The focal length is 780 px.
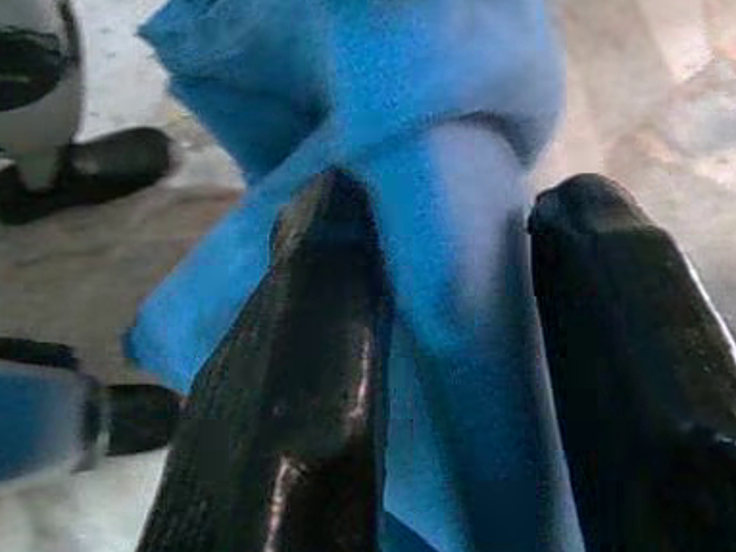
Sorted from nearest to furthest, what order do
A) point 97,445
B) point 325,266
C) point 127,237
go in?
point 325,266, point 97,445, point 127,237

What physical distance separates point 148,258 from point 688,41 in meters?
0.693

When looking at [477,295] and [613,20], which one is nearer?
[477,295]

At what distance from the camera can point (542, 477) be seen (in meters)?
0.081

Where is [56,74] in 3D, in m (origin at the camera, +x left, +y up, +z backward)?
(0.202, 0.132, -0.509)

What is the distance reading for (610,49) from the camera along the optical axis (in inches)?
36.19

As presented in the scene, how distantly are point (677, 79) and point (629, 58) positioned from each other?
6.6 centimetres

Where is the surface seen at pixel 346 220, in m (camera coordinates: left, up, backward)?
(0.002, 0.006, -0.080)

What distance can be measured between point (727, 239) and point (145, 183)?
0.658 meters

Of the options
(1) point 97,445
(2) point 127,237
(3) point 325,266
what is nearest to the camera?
(3) point 325,266

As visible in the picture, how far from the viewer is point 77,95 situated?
56.6cm

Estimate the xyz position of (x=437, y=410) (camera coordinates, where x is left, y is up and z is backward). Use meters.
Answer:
(-0.007, -0.014, -0.082)

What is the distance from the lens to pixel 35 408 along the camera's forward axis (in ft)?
1.341

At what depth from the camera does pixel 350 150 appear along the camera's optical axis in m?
0.082

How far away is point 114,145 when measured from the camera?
0.790 meters

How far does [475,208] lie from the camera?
82mm

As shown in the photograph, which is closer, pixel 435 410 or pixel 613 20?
pixel 435 410

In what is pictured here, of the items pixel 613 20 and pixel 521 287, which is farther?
pixel 613 20

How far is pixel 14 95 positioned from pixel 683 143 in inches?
28.75

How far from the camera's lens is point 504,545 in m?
0.080

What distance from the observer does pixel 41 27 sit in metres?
0.481

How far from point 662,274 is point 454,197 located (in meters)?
0.022

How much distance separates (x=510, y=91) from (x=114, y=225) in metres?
0.765
